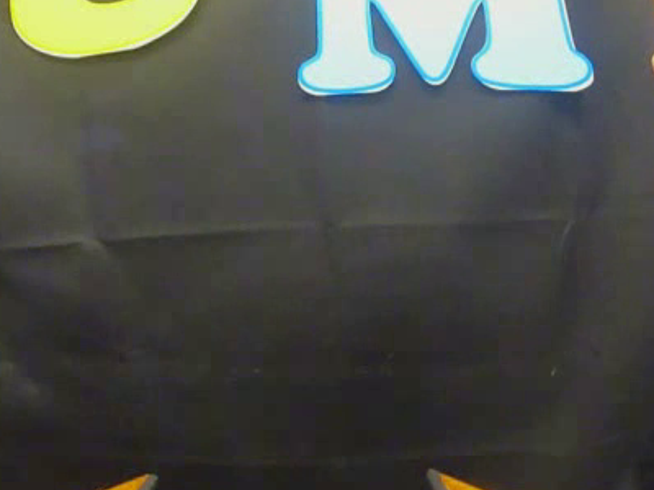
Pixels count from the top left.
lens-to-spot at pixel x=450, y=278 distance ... 65.8 cm.
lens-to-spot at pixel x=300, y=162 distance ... 63.4 cm.
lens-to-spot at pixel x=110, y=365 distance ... 69.3 cm.
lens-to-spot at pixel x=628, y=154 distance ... 60.2 cm.
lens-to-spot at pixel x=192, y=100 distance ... 61.8 cm.
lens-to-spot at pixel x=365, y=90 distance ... 60.7 cm.
